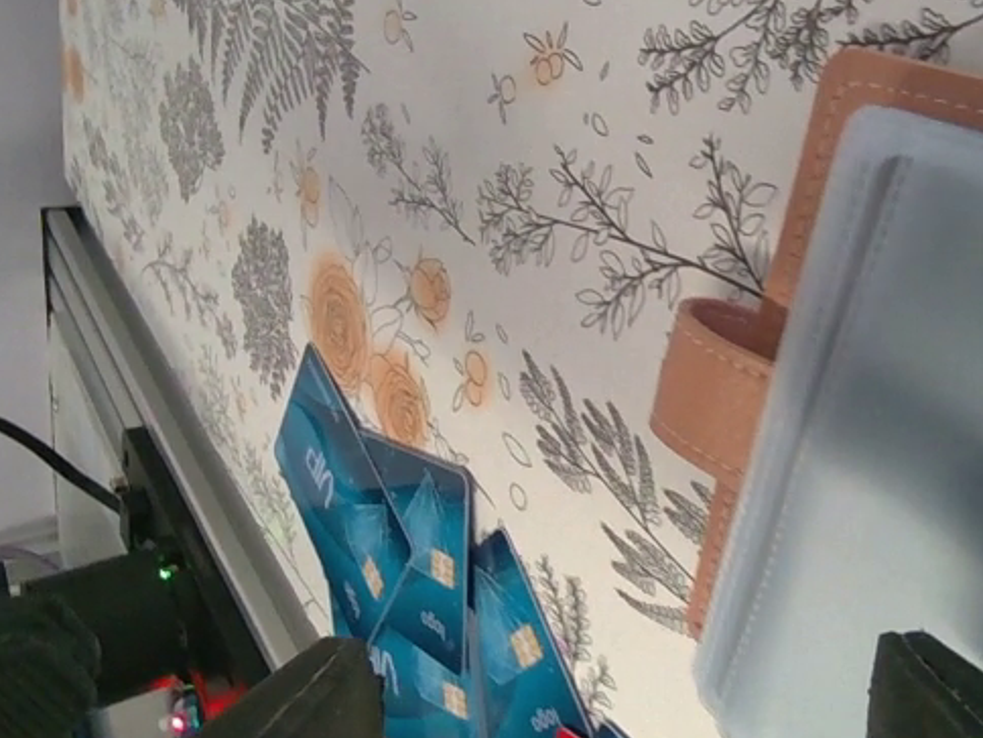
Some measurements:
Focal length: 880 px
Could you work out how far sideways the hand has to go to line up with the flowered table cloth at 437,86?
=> It's 1.9 in to the left.
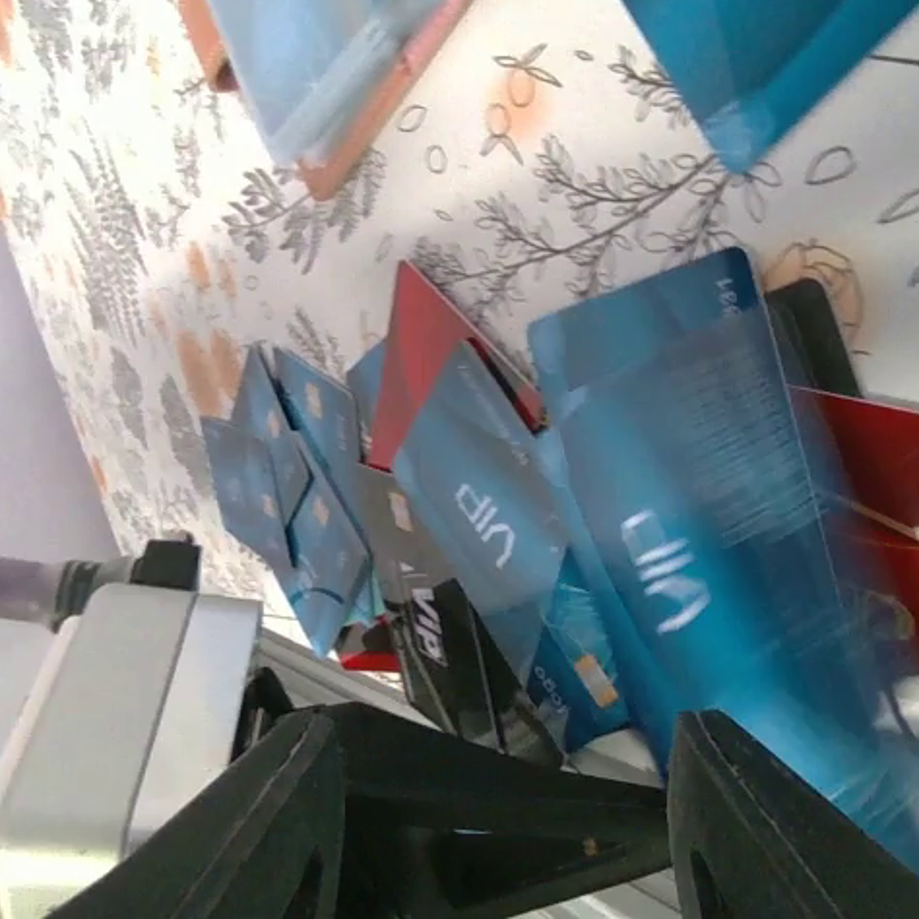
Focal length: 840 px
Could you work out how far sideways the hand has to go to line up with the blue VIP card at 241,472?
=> It's 4.4 in to the left.
